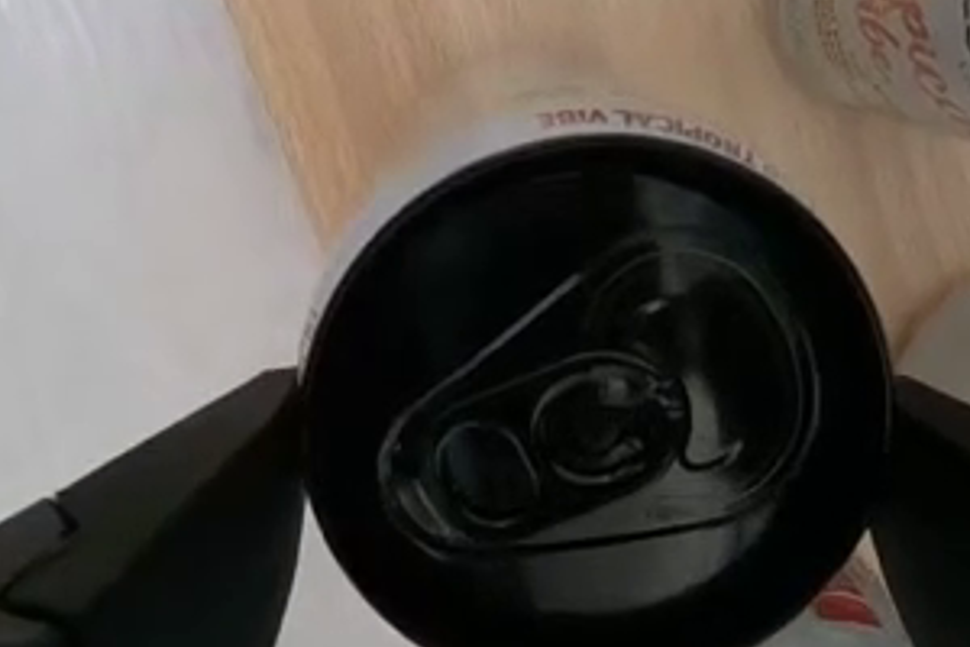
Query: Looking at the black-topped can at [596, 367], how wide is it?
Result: roughly 5.5 centimetres
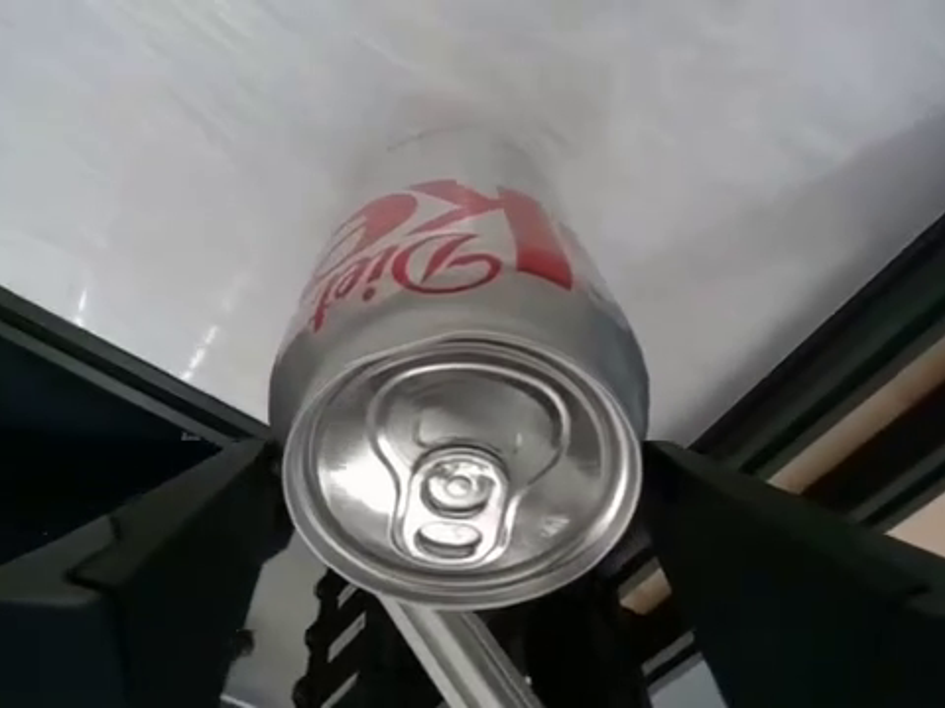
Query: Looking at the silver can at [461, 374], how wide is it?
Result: roughly 5.9 centimetres
